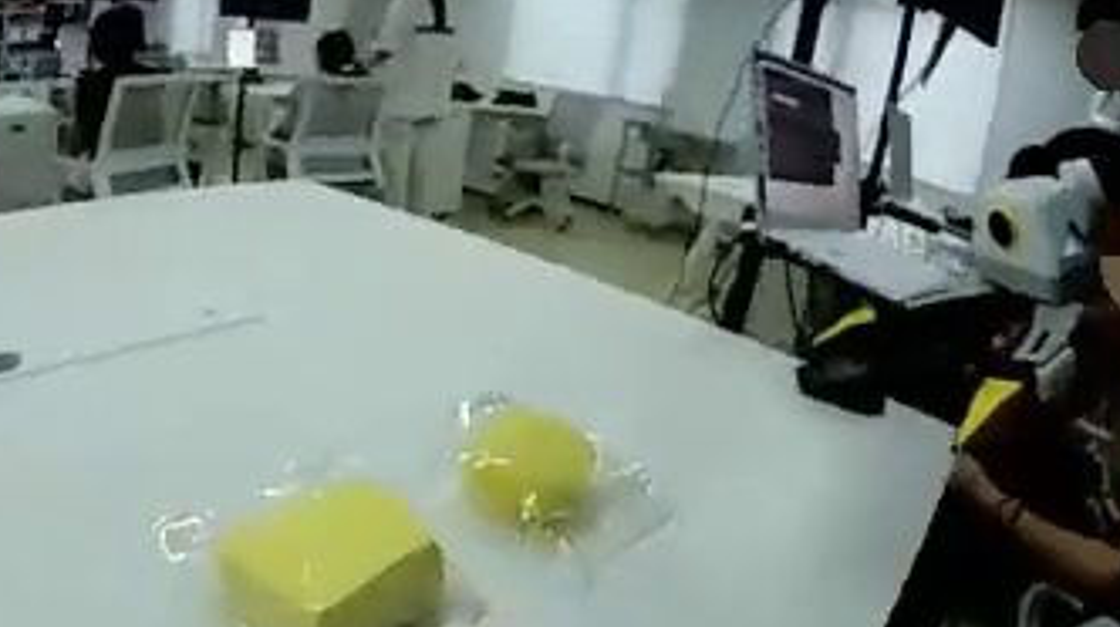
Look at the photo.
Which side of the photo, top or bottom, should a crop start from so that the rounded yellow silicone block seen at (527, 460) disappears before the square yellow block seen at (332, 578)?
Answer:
Top
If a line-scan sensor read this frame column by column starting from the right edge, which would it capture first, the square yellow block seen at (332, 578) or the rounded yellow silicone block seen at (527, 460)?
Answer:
The rounded yellow silicone block
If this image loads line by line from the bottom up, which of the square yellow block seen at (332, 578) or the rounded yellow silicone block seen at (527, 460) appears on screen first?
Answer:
The square yellow block
